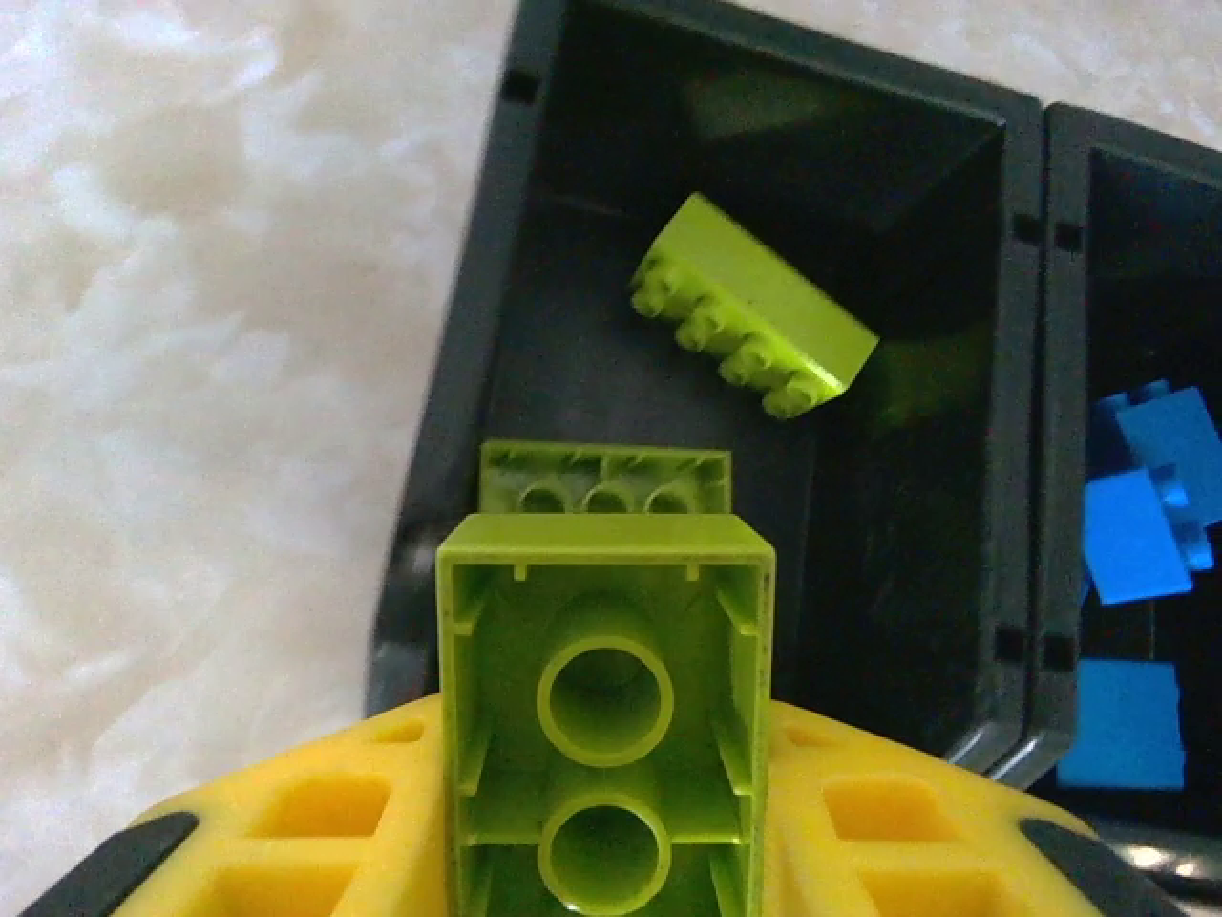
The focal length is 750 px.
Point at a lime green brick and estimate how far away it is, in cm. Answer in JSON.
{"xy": [783, 339], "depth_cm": 19.6}
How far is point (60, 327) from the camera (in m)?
0.194
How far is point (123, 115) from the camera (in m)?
0.207
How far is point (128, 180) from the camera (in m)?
0.204
